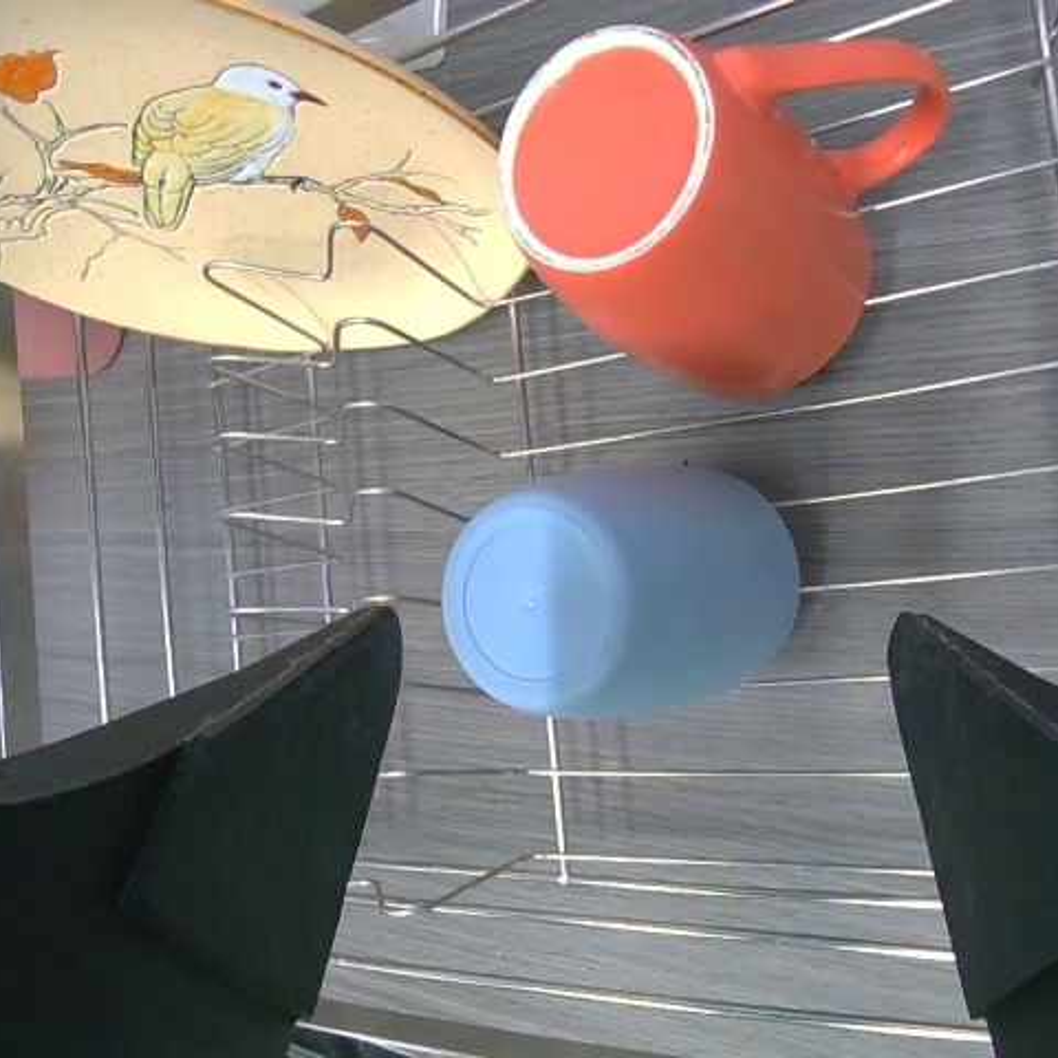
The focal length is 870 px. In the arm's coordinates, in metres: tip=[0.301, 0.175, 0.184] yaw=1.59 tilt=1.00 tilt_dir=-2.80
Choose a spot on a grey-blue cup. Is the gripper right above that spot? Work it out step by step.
Grey-blue cup: at (620, 591)
Where the gripper would land: (861, 601)
Error right in the picture ≈ -0.023 m
Error up in the picture ≈ 0.006 m
Picture right, in the arm's axes = (cos(yaw), sin(yaw)) = (cos(1.59), sin(1.59)) = (-0.019, 1.000)
Picture up, in the arm's axes = (-sin(yaw), cos(yaw)) = (-1.000, -0.019)
Move = error right · picture right + error up · picture up = -0.023 · (-0.019, 1.000) + 0.006 · (-1.000, -0.019) = (-0.006, -0.023) m
Goal = tip + move = (0.301, 0.175) + (-0.006, -0.023) = (0.295, 0.152) m
Length of the move = √((-0.006)² + (-0.023)²) = 0.024 m
Lined up (within 0.02 m)? 0.024 ≥ 0.02, so no
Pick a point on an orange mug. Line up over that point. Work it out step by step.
Orange mug: at (686, 210)
Where the gripper would land: (861, 601)
Error right in the picture ≈ -0.006 m
Error up in the picture ≈ 0.089 m
Picture right, in the arm's axes = (cos(yaw), sin(yaw)) = (cos(1.59), sin(1.59)) = (-0.019, 1.000)
Picture up, in the arm's axes = (-sin(yaw), cos(yaw)) = (-1.000, -0.019)
Move = error right · picture right + error up · picture up = -0.006 · (-0.019, 1.000) + 0.089 · (-1.000, -0.019) = (-0.089, -0.008) m
Goal = tip + move = (0.301, 0.175) + (-0.089, -0.008) = (0.212, 0.167) m
Length of the move = √((-0.089)² + (-0.008)²) = 0.089 m
Already lined up (within 0.02 m)? 0.089 ≥ 0.02, so no
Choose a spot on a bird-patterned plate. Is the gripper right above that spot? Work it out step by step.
Bird-patterned plate: at (212, 186)
Where the gripper would land: (861, 601)
Error right in the picture ≈ -0.182 m
Error up in the picture ≈ 0.135 m
Picture right, in the arm's axes = (cos(yaw), sin(yaw)) = (cos(1.59), sin(1.59)) = (-0.019, 1.000)
Picture up, in the arm's axes = (-sin(yaw), cos(yaw)) = (-1.000, -0.019)
Move = error right · picture right + error up · picture up = -0.182 · (-0.019, 1.000) + 0.135 · (-1.000, -0.019) = (-0.132, -0.185) m
Goal = tip + move = (0.301, 0.175) + (-0.132, -0.185) = (0.169, -0.010) m
Length of the move = √((-0.132)² + (-0.185)²) = 0.227 m
Lined up (within 0.02 m)? 0.227 ≥ 0.02, so no
